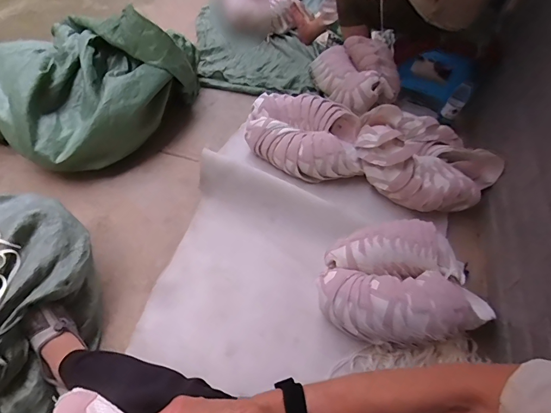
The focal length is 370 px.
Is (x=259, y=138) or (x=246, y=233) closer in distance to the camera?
(x=246, y=233)

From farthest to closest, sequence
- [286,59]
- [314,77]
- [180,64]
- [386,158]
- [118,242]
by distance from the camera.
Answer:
[286,59] → [314,77] → [180,64] → [386,158] → [118,242]

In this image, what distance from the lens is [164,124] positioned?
1344mm

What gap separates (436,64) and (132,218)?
5.499ft

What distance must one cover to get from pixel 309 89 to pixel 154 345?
1205 millimetres

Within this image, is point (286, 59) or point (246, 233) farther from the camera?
point (286, 59)

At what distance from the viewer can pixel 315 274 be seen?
0.983m

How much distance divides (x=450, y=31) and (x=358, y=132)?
1.892 ft

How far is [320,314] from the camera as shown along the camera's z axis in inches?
36.31

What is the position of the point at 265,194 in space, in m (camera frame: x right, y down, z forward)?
(-0.028, -0.033, 1.073)

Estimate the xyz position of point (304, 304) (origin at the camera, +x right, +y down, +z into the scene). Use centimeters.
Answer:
(7.3, 24.7, 93.9)

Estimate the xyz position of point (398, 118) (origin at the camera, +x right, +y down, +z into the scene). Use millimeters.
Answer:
(417, -300, 1282)

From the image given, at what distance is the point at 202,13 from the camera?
215.3cm

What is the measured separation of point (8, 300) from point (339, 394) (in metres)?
0.642

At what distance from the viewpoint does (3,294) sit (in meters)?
0.679

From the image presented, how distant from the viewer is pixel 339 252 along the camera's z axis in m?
0.946

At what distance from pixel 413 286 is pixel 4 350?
32.07 inches

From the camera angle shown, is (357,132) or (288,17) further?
(288,17)

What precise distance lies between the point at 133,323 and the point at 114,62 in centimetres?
88.3

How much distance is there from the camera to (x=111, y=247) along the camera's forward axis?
0.995m

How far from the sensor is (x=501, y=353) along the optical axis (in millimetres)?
879

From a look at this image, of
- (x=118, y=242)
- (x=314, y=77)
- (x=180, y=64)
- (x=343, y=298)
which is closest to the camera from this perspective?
(x=343, y=298)

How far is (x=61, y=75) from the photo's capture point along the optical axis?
113.2 centimetres
